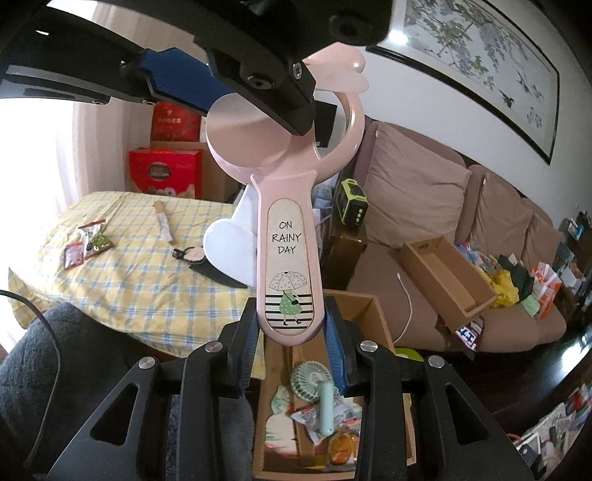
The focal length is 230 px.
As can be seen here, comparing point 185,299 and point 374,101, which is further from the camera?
point 374,101

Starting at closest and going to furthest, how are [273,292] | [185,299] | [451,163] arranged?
[273,292] → [185,299] → [451,163]

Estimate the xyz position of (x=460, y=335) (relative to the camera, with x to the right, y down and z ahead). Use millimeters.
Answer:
(547, 290, 542)

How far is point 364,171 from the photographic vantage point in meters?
0.95

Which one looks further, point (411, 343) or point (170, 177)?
point (170, 177)

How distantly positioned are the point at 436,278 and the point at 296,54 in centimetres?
75.1

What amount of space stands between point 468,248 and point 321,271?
0.72m

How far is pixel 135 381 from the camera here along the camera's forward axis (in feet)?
0.17

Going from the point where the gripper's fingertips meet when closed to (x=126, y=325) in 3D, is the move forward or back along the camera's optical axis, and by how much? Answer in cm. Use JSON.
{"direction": "forward", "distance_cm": 9.1}

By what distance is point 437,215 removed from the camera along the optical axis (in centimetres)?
84.2

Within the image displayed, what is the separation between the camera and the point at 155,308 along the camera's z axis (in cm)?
26.0

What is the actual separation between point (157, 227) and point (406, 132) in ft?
3.52

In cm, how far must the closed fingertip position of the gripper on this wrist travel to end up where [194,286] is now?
23.3

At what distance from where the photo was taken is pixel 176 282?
1.018ft

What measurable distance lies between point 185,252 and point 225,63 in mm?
366

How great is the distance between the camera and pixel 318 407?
32.1cm

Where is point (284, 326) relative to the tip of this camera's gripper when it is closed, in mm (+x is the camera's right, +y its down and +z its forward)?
(-4, 1, -28)

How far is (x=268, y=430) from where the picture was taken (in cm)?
30.0

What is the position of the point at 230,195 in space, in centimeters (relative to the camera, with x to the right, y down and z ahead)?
(-27.6, -23.2, 100.8)

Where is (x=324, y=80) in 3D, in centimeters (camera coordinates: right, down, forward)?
(1.3, -6.5, 7.2)

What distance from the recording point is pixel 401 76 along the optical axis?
2.768ft

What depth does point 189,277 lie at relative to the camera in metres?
0.33

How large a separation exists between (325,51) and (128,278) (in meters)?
0.37

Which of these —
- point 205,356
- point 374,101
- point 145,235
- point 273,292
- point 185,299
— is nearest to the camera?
point 205,356

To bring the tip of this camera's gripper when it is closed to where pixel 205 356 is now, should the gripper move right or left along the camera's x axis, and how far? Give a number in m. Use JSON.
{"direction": "left", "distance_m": 0.031}

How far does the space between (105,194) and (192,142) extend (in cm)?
42.1

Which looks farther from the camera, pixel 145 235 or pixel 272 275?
pixel 145 235
